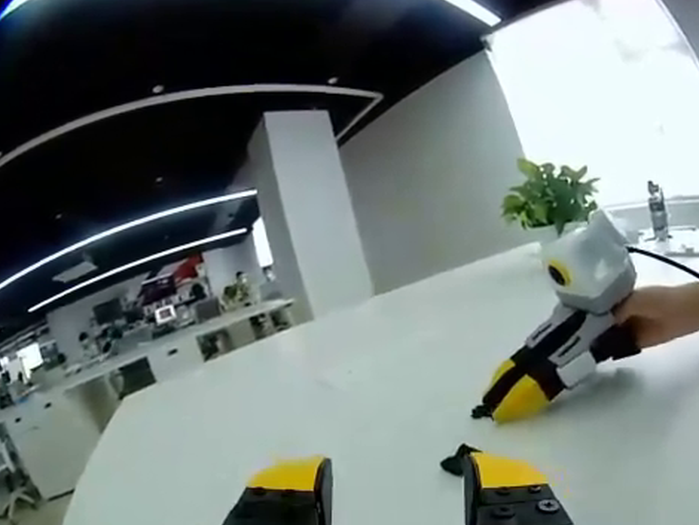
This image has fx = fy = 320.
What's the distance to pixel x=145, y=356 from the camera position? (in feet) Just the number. 5.9
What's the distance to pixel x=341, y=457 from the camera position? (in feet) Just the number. 0.8
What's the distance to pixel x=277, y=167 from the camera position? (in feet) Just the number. 9.7
